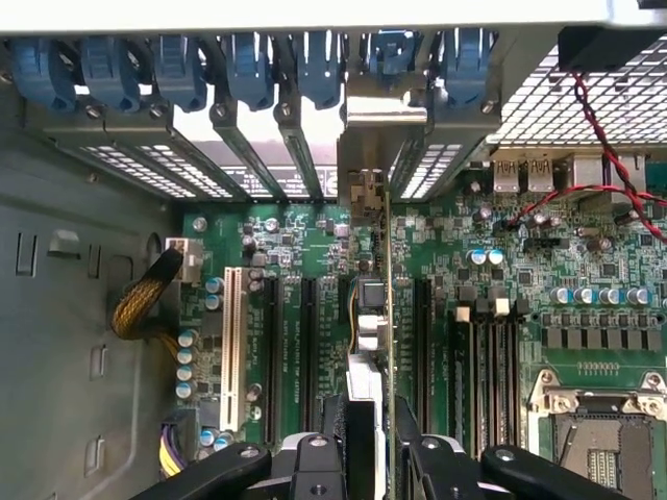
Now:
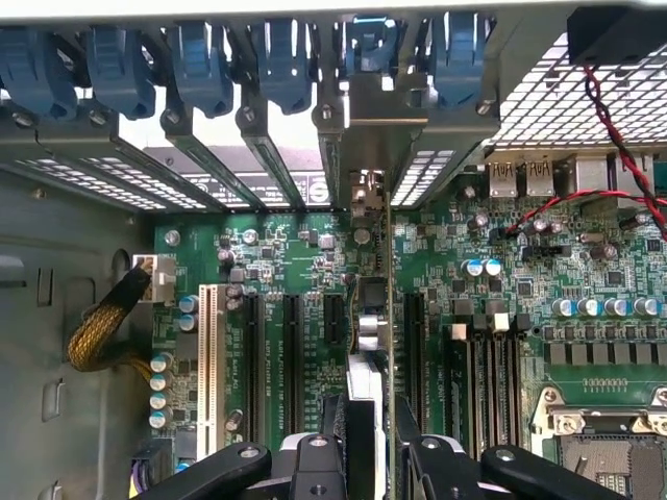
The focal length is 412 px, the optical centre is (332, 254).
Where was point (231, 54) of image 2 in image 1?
[273, 58]
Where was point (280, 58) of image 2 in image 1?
[316, 62]
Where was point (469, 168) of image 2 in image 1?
[475, 164]
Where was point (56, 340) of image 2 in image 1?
[101, 309]
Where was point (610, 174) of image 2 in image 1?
[605, 172]
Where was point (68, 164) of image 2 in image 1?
[124, 151]
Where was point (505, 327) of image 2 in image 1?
[506, 311]
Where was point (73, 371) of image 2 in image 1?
[115, 338]
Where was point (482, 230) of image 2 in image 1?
[486, 223]
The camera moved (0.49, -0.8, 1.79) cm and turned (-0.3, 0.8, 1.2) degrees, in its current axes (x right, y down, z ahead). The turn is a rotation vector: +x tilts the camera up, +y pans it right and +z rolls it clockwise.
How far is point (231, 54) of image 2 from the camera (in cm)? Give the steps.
Match in image 1: (273, 58)
Lens distortion: small
With the camera's turn undone = (273, 58) rotated by (0.3, -0.8, -1.2) degrees = (263, 56)
Parallax in x = 263 − 231 = 32 px
Pixels from centre = 263 − 332 = -69 px
Depth = (focal length × move right − pixels from centre × move ahead) ÷ parallax = (412 × 0.49 − (-69) × 1.79) ÷ 32 = (201.88 − (-123.51)) ÷ 32 = 325.39 ÷ 32 = 10.2 cm
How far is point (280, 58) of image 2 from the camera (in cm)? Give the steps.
Match in image 1: (316, 62)
Lens distortion: small
With the camera's turn undone = (316, 62) rotated by (0.3, -0.8, -1.2) degrees = (306, 60)
Parallax in x = 306 − 280 = 26 px
Pixels from centre = 306 − 332 = -26 px
Depth = (focal length × move right − pixels from centre × move ahead) ÷ parallax = (412 × 0.49 − (-26) × 1.79) ÷ 26 = (201.88 − (-46.54)) ÷ 26 = 248.42 ÷ 26 = 9.6 cm
